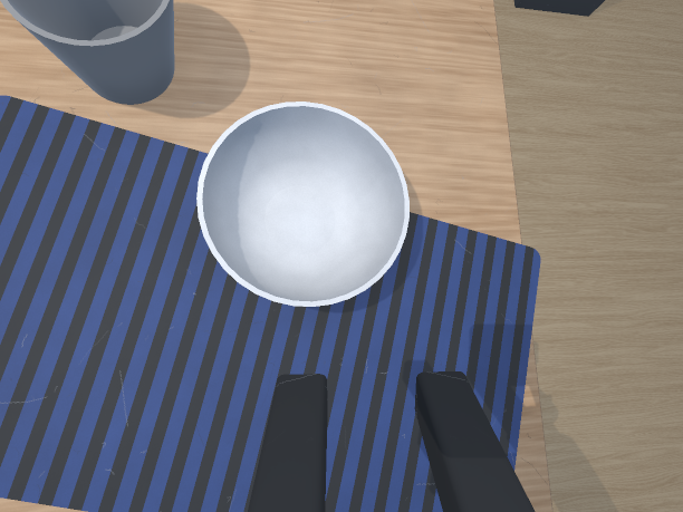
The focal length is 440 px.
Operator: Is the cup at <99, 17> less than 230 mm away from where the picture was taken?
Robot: Nope
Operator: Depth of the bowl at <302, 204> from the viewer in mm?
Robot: ~302 mm
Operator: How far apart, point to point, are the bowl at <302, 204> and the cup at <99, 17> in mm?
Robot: ~181 mm
